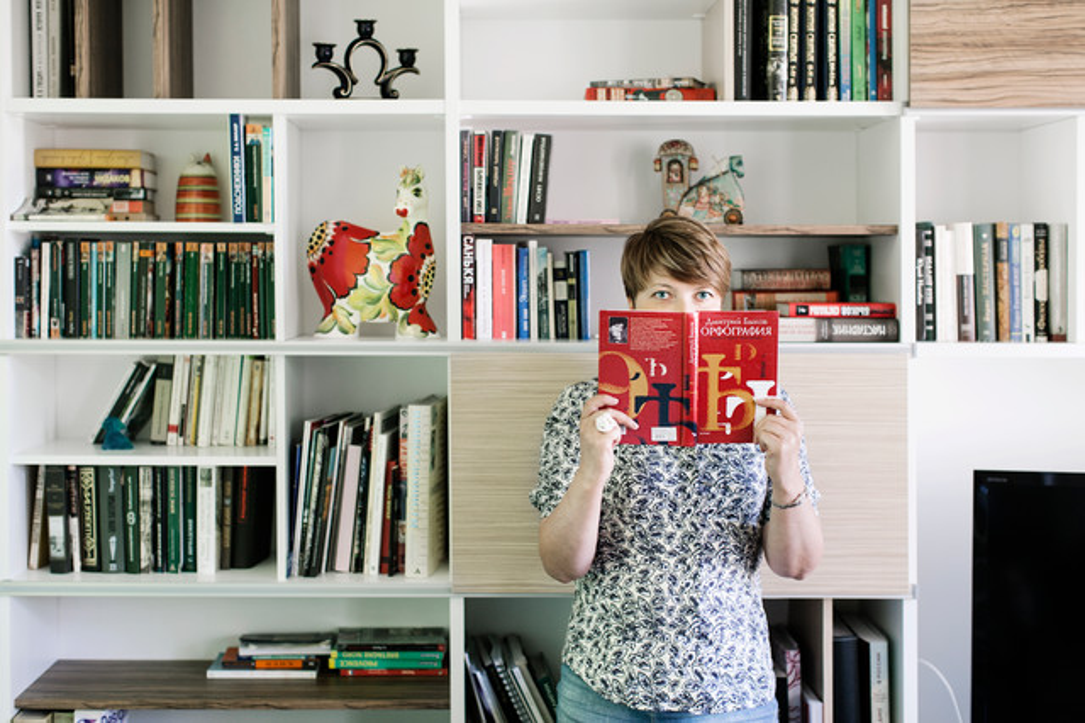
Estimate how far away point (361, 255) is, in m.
2.273
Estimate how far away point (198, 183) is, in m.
2.357
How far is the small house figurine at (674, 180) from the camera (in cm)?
231.2
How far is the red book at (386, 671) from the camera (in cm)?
236.5
